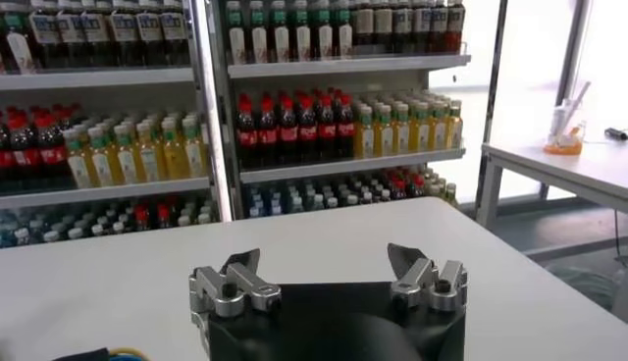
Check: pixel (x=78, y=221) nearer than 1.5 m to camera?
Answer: yes
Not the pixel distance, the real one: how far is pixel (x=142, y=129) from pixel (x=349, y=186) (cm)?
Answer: 80.6 cm
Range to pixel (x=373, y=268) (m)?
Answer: 0.483 m
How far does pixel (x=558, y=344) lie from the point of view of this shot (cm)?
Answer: 34.2 cm
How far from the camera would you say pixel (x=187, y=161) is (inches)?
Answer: 43.5 in
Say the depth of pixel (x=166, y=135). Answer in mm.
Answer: 1072 mm
